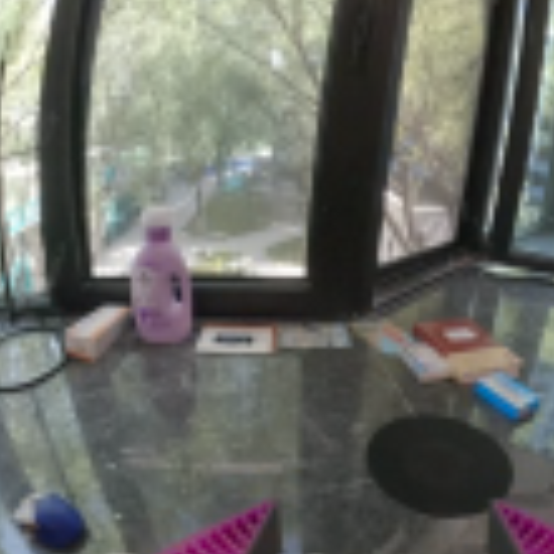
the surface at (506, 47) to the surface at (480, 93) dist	199 mm
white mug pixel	not in this picture
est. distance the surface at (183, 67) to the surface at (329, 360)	685 mm
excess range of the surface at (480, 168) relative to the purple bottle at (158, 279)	522 mm
